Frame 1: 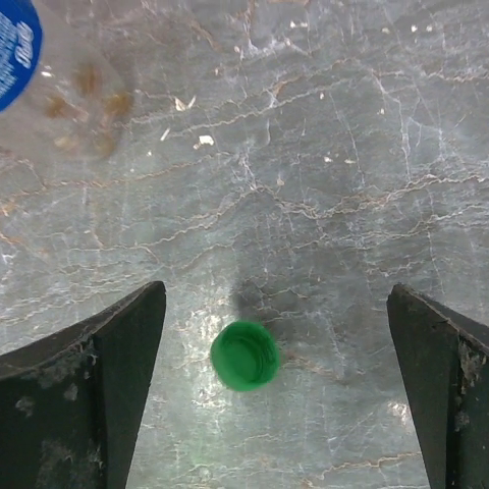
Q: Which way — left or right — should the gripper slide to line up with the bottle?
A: left
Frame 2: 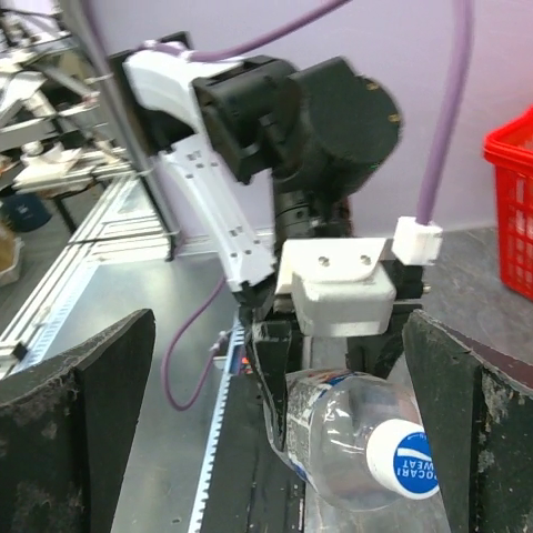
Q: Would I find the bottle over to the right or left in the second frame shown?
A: right
